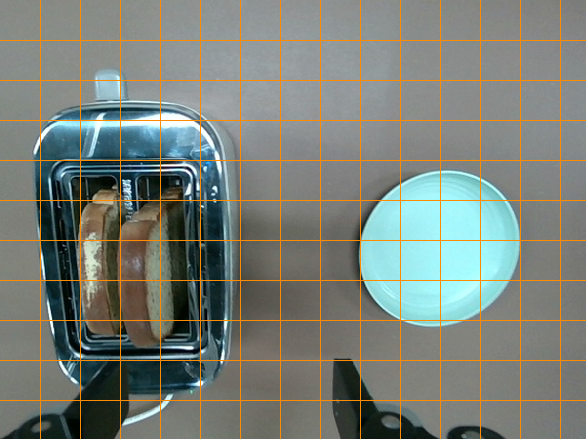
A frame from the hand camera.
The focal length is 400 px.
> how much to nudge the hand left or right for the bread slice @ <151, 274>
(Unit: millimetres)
Left: 65 mm
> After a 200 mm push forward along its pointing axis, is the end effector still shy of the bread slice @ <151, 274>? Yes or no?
No
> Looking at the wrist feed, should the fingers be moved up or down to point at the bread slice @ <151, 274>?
Up
